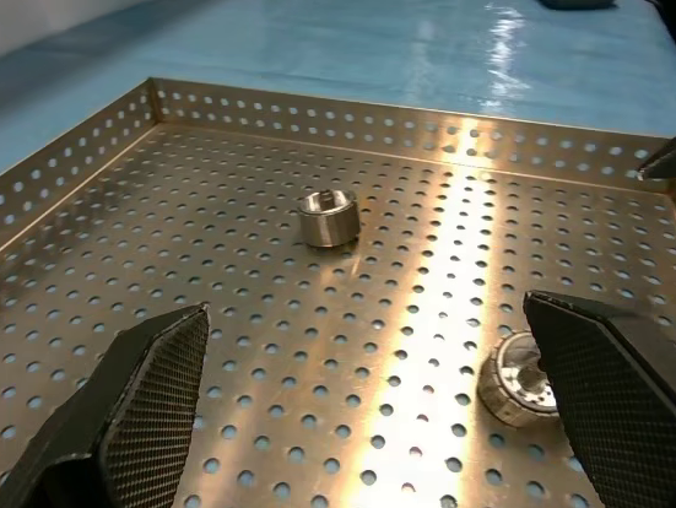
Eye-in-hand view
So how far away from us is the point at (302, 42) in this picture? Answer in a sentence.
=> In camera coordinates, the point at (302, 42) has a depth of 21.0 inches.
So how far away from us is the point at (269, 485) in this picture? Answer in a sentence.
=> In camera coordinates, the point at (269, 485) has a depth of 7.0 inches.
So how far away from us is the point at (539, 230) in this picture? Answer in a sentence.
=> In camera coordinates, the point at (539, 230) has a depth of 11.3 inches.
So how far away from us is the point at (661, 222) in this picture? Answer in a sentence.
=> In camera coordinates, the point at (661, 222) has a depth of 11.5 inches.
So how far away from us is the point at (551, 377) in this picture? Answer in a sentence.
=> In camera coordinates, the point at (551, 377) has a depth of 3.8 inches.
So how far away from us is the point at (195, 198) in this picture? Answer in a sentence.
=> In camera coordinates, the point at (195, 198) has a depth of 12.2 inches.
